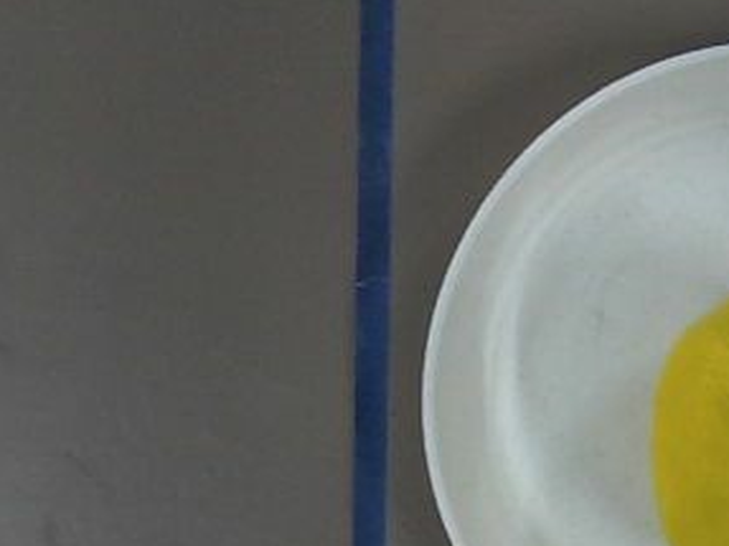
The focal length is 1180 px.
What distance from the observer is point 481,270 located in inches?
13.11

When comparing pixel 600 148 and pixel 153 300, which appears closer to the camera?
pixel 600 148

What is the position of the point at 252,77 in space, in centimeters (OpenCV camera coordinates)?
(-3.2, -5.6, 35.5)

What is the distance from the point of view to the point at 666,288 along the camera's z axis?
1.125 feet

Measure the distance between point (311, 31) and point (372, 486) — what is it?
0.442ft

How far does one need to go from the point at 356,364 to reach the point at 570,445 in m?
0.068

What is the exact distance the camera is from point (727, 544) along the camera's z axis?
28.9 cm

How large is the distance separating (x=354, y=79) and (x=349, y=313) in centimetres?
6.8

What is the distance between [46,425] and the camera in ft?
1.182

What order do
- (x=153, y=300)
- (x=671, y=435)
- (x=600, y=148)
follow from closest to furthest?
(x=671, y=435), (x=600, y=148), (x=153, y=300)

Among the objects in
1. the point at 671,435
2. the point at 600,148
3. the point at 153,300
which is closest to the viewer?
the point at 671,435

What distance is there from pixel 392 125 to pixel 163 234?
2.91 inches

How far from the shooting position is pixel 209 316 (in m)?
0.357

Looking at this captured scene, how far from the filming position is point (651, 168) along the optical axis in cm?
34.1

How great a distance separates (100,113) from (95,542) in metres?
0.126

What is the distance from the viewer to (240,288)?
1.167ft

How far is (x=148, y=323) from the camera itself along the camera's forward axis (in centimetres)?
35.8

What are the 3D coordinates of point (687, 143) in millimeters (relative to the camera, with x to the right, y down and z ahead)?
(94, -38, 340)

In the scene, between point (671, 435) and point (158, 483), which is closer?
point (671, 435)

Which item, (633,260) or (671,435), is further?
(633,260)

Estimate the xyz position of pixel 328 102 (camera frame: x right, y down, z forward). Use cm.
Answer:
(-1.0, -4.9, 35.4)

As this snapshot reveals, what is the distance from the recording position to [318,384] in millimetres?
354
